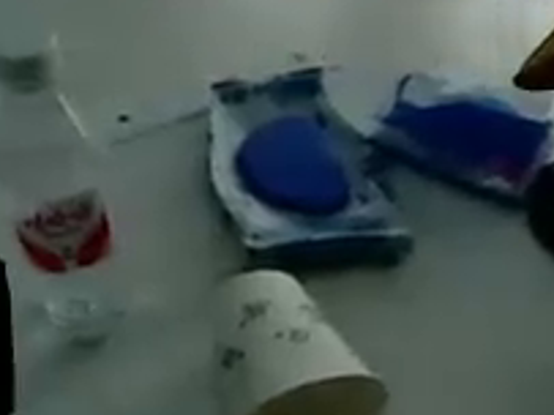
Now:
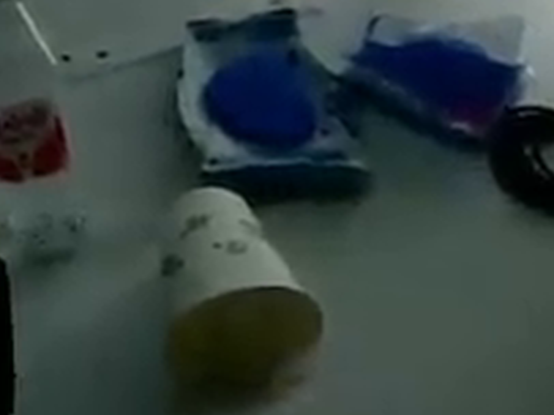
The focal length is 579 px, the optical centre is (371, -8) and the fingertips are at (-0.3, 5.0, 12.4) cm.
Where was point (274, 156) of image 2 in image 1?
[317, 228]
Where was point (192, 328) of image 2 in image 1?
out of view
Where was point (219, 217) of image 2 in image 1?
[277, 303]
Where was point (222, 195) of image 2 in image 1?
[274, 277]
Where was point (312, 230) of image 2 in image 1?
[357, 298]
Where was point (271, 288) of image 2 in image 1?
[340, 377]
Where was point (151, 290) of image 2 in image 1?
[208, 375]
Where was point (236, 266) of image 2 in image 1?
[301, 355]
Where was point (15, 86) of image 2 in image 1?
[56, 177]
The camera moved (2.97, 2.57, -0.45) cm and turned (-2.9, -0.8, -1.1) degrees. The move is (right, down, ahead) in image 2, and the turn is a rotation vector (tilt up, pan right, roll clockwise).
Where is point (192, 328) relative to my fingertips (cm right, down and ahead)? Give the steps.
Same point in image 1: out of view, so can't triangulate
Depth by eye ≈ 21.5 cm
Right of the camera ≈ -7.9 cm
Down from the camera ≈ 14.8 cm
Offset = (right, down, depth) - fingertips = (-7.9, 14.8, 21.5) - (-0.3, 5.0, 12.4) = (-7.6, 9.8, 9.1) cm
Is that point where the fingertips would close? no
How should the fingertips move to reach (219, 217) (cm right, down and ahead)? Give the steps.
Same point in image 1: (277, 303)
Lens distortion: large, but it has little effect on this depth
With the camera's turn undone = (277, 303) rotated by (2.9, 0.8, 1.1) degrees = (282, 264)
Disparity in x = 282 - 219 = 63 px
Pixels from centre = 282 - 371 = -89 px
Depth = (focal length · move right - pixels from centre · move ahead) / disparity = (579 · 2.97 - (-89) · (-0.45)) / 63 = (1719.63 - 40.05) / 63 = 1679.58 / 63 = 26.7 cm
Right of the camera ≈ -7.6 cm
Down from the camera ≈ 11.2 cm
Offset = (right, down, depth) - fingertips = (-7.6, 11.2, 26.7) - (-0.3, 5.0, 12.4) = (-7.3, 6.2, 14.3) cm
Is that point where the fingertips would close? no
